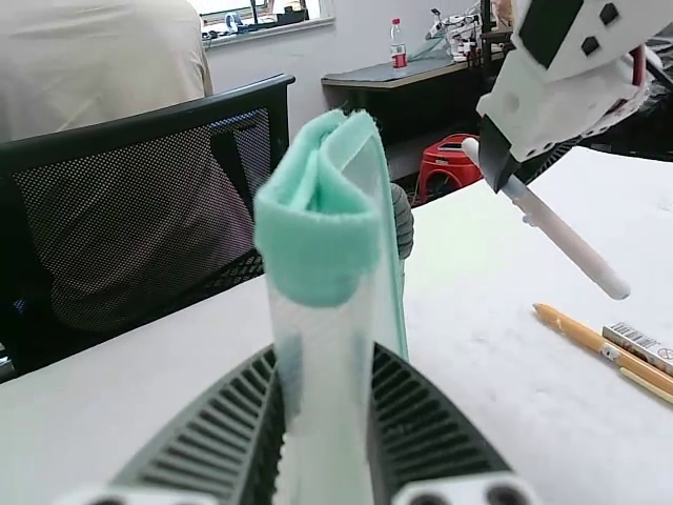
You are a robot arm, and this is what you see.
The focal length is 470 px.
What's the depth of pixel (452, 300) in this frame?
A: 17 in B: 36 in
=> A
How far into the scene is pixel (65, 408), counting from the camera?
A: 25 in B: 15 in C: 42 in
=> B
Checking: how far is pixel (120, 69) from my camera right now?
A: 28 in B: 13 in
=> A
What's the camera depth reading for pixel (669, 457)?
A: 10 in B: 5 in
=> A
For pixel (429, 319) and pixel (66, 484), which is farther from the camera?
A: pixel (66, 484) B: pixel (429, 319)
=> B
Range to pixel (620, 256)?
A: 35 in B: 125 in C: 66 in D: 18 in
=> D
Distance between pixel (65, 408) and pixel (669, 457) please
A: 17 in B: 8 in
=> A
